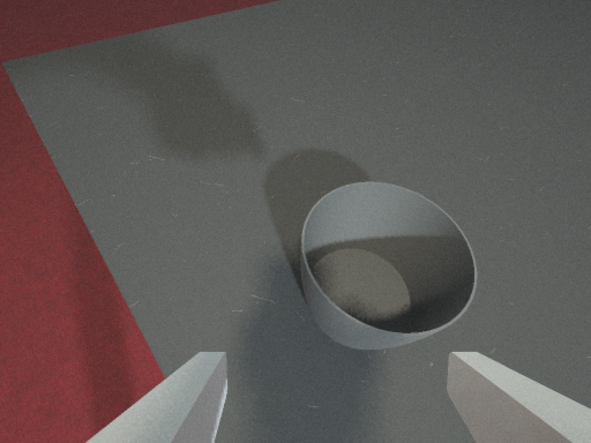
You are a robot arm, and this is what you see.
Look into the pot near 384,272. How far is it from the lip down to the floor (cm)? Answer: 8.7
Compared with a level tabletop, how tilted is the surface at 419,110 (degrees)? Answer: 0
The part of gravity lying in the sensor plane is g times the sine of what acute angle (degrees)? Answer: 36
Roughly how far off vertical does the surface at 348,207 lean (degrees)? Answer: 6
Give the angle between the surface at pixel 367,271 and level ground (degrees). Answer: 0
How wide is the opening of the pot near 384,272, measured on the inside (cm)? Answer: 12.3
